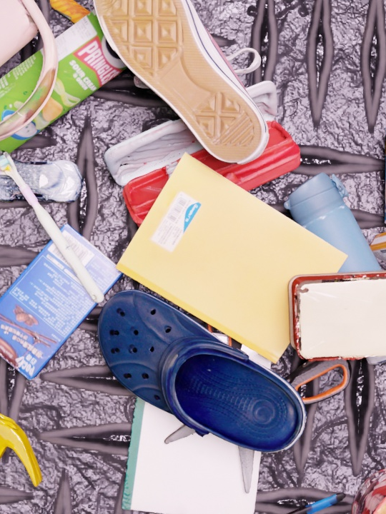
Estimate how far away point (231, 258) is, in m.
0.696
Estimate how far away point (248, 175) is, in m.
0.666
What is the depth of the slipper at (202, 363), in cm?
68.4
